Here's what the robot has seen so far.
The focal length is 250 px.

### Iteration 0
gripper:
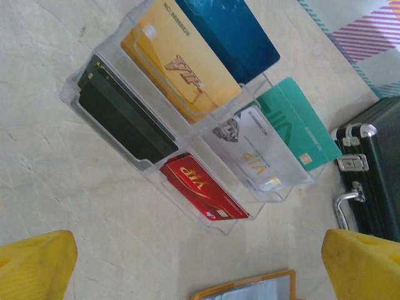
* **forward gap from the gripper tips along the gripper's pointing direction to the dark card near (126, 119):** 11.9cm.

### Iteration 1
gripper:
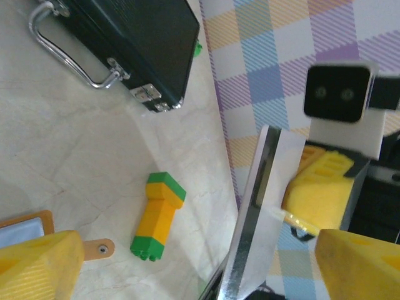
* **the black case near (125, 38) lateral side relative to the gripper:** Left.
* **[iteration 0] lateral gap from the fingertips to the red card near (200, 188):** Right by 0.3cm.

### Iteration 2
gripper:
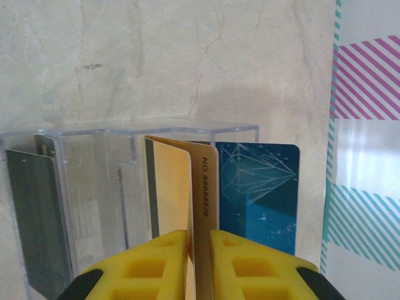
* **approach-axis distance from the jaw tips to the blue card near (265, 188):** 1.5cm.
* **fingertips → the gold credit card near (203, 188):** 2.1cm.

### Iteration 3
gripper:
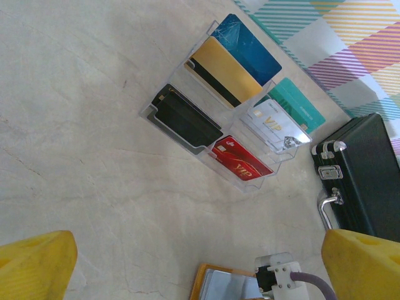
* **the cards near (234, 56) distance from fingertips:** 23.9cm.
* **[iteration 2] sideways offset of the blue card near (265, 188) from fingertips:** Right by 2.8cm.

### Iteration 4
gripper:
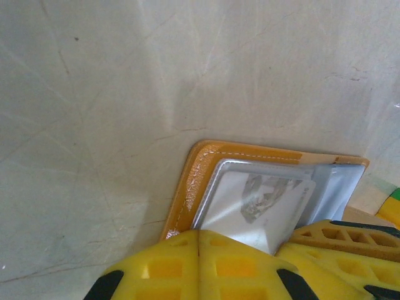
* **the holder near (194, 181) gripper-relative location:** Left by 0.1cm, up by 2.8cm, forward by 0.0cm.

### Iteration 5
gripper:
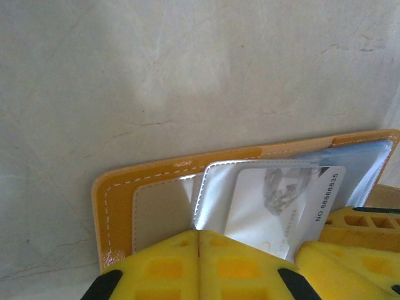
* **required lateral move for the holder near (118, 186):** Left.
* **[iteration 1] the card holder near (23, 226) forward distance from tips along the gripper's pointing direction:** 9.8cm.
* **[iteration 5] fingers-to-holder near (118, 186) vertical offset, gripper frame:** Up by 3.3cm.
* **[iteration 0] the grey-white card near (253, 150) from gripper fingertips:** 13.3cm.
